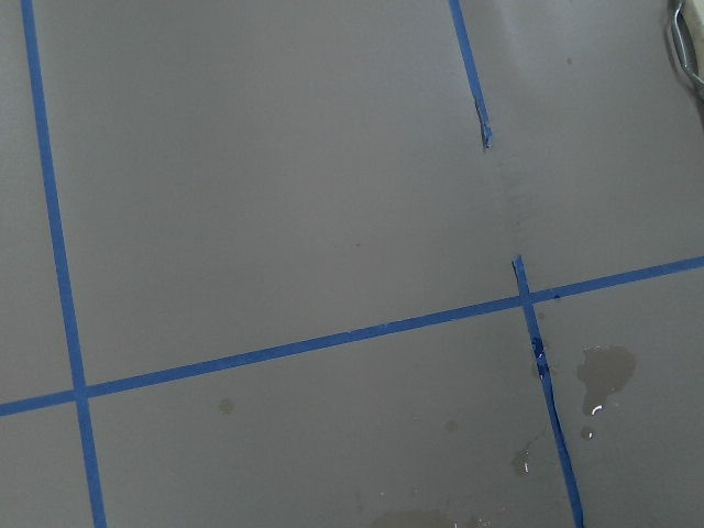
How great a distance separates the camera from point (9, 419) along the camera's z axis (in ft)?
1.416

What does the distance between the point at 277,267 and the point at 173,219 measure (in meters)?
0.104

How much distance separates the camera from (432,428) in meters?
0.457

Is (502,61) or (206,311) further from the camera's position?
(502,61)

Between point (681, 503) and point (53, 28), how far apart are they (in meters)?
0.728

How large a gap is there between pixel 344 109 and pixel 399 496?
35.6cm

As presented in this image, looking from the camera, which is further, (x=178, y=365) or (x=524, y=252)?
(x=524, y=252)

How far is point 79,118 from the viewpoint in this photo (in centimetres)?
46.6

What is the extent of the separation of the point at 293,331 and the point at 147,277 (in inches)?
5.40

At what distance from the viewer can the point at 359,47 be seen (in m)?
0.494

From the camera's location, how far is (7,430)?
0.431 m

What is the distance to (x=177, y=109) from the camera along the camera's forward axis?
0.474m

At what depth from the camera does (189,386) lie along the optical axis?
1.463ft

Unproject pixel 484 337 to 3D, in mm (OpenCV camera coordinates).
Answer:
(121, 65, 470)

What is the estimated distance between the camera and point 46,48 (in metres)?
0.471

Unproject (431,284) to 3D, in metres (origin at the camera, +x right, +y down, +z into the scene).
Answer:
(0.073, 0.016, 0.472)

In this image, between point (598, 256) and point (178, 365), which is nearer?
point (178, 365)

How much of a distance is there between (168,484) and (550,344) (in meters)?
0.360

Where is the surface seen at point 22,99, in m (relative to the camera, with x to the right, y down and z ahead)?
(-0.301, -0.153, 0.464)

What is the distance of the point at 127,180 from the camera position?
18.21 inches

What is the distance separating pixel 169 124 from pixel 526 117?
339 mm
